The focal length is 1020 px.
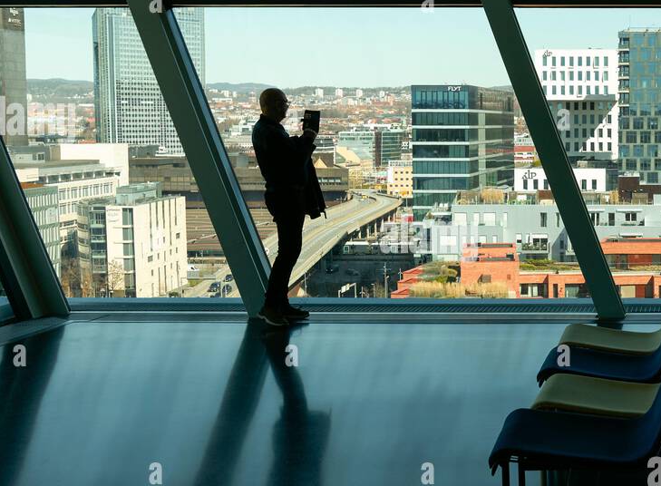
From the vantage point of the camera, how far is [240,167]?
837cm

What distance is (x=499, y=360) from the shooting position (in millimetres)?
6415

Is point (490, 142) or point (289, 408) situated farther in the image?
point (490, 142)

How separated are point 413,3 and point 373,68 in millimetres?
592

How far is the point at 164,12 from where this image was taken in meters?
7.99

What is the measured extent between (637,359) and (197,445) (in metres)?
2.17

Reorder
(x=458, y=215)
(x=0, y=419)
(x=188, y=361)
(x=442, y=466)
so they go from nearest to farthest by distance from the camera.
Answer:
1. (x=442, y=466)
2. (x=0, y=419)
3. (x=188, y=361)
4. (x=458, y=215)

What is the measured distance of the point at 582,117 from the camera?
770 centimetres

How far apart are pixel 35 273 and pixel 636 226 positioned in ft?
15.8

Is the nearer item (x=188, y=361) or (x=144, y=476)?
(x=144, y=476)

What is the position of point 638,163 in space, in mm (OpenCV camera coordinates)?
(2372, -615, 7711)

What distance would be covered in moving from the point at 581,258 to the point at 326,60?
250 centimetres

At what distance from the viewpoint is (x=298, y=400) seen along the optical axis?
224 inches

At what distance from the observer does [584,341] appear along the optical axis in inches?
200

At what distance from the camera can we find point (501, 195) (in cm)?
791

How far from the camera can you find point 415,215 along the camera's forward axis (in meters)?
8.17

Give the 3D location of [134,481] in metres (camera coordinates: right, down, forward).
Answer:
(-0.83, 1.02, 4.42)

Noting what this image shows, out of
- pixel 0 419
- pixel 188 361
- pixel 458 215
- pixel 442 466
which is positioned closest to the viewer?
pixel 442 466

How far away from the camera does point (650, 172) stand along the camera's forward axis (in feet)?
25.3

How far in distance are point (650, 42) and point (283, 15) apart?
2.81 m

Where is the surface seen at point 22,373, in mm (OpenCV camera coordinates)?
(-1931, 823, 6621)

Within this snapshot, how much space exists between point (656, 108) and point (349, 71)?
2390 mm

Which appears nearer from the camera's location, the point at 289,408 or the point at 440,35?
the point at 289,408
